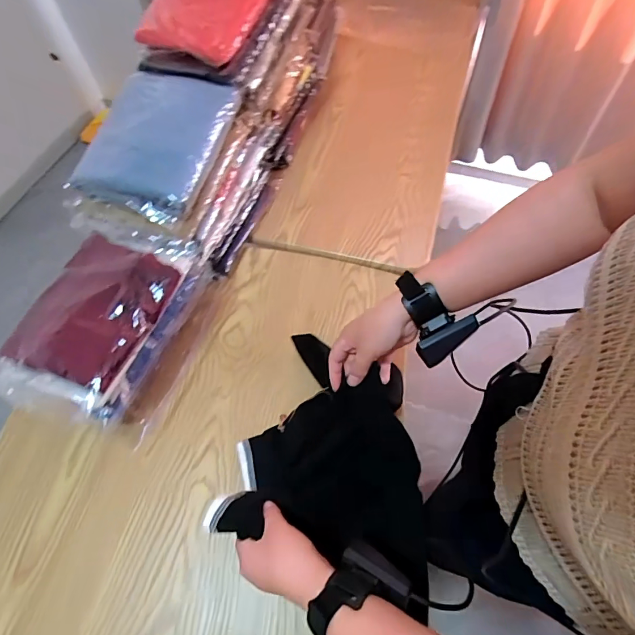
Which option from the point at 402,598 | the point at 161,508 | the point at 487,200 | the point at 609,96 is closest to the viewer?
the point at 402,598

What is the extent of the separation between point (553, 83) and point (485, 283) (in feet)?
4.63

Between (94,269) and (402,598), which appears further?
(94,269)

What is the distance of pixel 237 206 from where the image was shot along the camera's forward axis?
71.9cm

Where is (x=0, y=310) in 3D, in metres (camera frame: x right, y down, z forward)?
(-1.464, -0.033, 1.860)

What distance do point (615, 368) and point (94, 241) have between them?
0.64 meters

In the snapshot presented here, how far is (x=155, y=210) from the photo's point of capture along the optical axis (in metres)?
0.59

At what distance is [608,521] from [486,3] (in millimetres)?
1561

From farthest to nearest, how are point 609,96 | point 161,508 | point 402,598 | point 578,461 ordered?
point 609,96 → point 161,508 → point 402,598 → point 578,461

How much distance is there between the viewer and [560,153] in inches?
63.19

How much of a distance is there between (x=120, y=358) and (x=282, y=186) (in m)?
0.48

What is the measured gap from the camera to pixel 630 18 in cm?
121.7

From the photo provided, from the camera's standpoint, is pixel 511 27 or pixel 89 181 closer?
pixel 89 181

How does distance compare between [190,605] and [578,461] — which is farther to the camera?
[190,605]

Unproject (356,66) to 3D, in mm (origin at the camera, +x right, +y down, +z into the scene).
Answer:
(99, -638, 1022)

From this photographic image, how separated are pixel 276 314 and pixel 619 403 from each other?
53.5 centimetres

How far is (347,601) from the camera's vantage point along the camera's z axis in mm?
338

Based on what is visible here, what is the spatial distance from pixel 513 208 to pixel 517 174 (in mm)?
1585

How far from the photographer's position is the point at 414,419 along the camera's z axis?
1264 mm

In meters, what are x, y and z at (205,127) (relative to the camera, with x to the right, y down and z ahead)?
(-0.168, -0.284, 0.603)

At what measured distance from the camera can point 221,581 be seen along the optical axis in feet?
1.65

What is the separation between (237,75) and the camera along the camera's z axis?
2.044 feet

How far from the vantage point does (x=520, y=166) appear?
5.587ft
